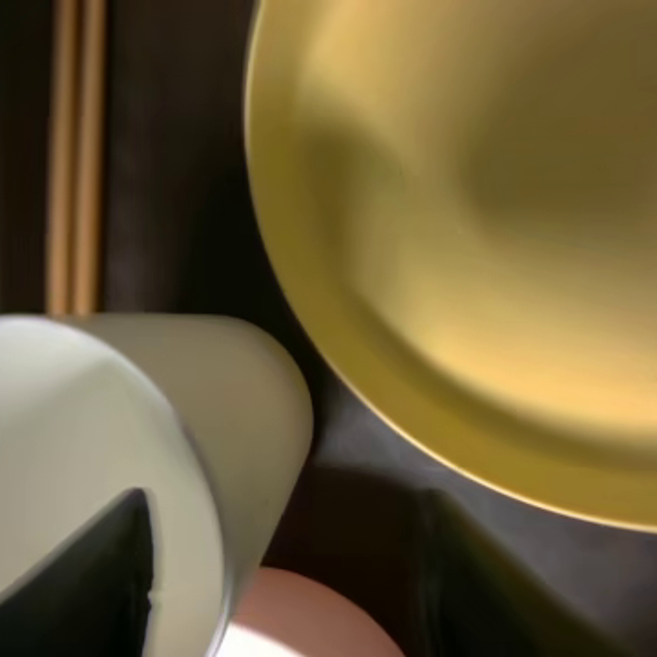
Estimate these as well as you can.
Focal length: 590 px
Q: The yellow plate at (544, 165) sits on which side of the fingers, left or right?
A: Right
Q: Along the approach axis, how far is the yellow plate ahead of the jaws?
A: 0.075 meters
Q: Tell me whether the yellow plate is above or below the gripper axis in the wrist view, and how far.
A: 0.047 meters up
